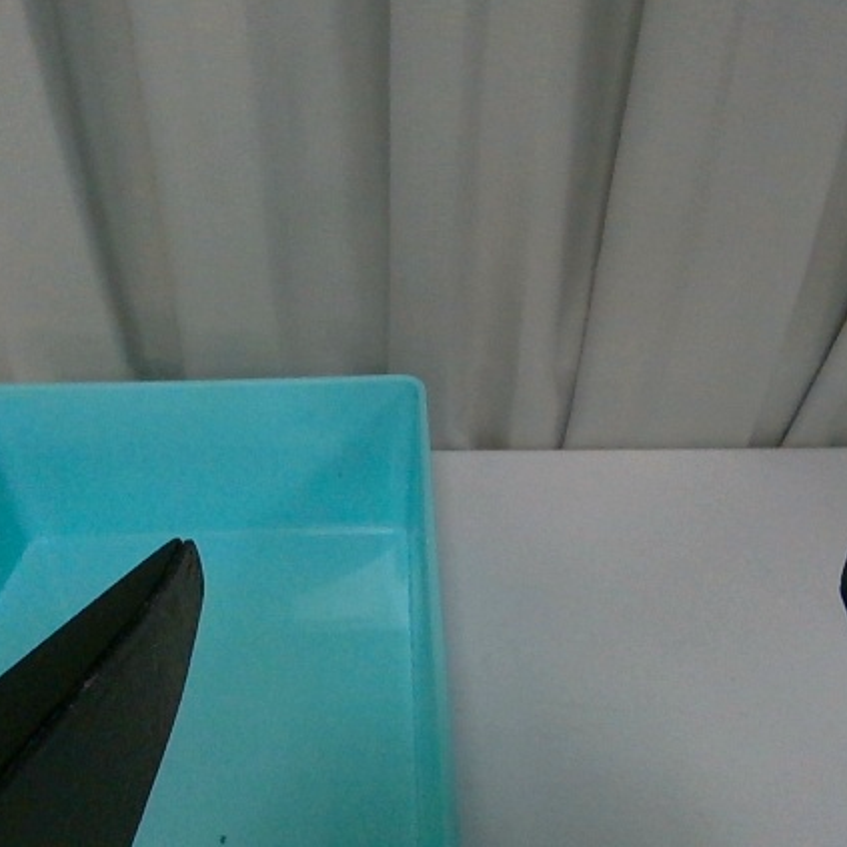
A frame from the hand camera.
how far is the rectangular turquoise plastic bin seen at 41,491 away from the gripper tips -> That's about 16.4 inches.
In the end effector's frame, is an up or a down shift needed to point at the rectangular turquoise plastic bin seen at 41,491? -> It's down in the gripper's frame.
